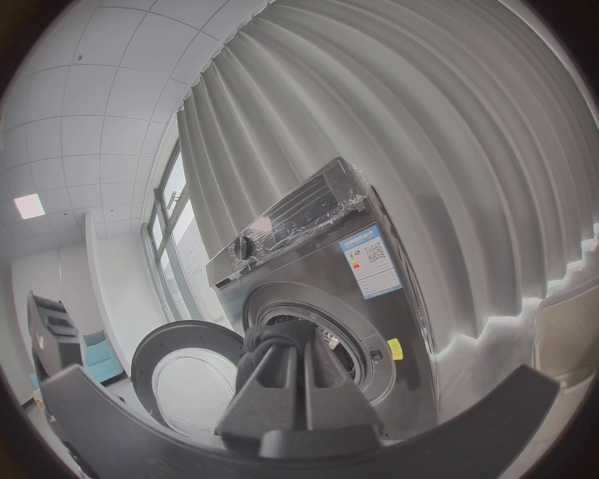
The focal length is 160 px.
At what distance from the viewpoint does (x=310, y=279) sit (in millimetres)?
310

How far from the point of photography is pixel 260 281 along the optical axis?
15.31 inches

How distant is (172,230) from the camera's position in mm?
2264

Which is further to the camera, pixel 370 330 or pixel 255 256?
pixel 255 256

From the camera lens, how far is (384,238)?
0.229 metres

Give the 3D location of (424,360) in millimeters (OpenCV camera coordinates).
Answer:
(230, 225, 207)

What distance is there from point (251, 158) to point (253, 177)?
5.03 inches

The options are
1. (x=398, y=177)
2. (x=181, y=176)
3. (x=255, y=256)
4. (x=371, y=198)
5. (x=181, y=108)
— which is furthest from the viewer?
(x=181, y=176)

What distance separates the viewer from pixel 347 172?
24.0cm

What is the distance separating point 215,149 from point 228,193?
39.4 centimetres

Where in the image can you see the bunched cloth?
[275,341]

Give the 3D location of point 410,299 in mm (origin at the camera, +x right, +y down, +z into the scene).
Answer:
(176, 97, 219)

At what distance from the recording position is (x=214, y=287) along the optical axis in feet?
1.714

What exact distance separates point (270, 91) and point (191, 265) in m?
2.338

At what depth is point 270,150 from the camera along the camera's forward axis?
0.863m

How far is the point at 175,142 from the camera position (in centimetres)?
178.0

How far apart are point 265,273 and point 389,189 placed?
0.544 meters

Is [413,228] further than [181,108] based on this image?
No
